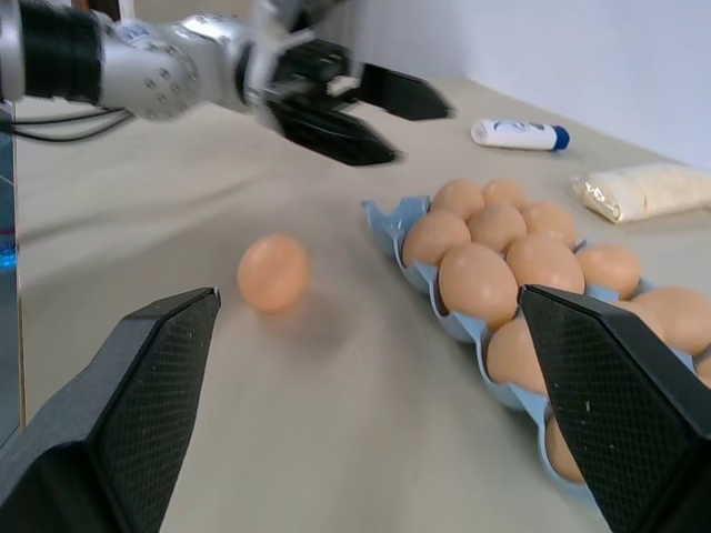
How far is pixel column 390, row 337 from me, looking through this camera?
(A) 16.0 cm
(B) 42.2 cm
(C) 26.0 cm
(C) 26.0 cm
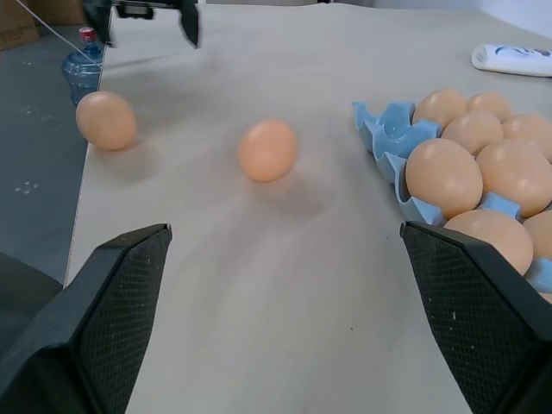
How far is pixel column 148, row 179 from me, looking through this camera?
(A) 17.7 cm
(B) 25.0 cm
(B) 25.0 cm
